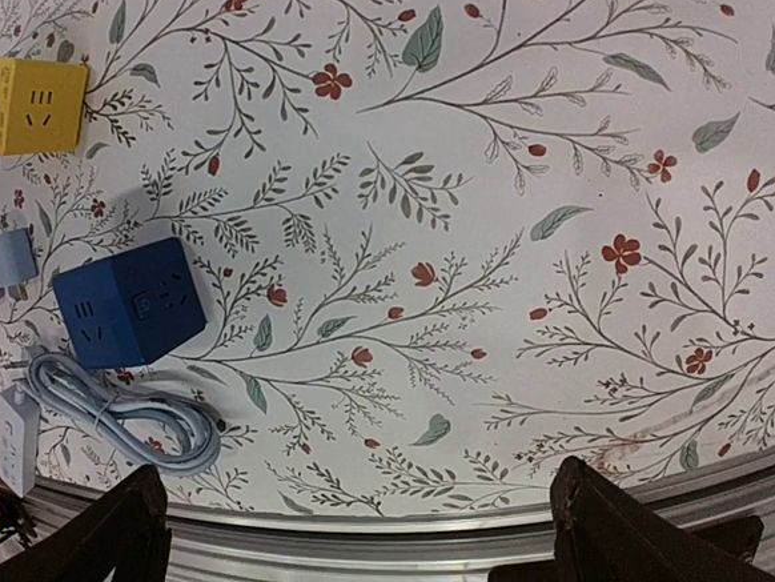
Question: Suppose the yellow socket cube @ column 29, row 99 gets bumped rightward in the photo. Does that move it toward the centre?
Answer: yes

Question: To centre the yellow socket cube @ column 29, row 99, which direction would be productive to pan, left or right?
Answer: left

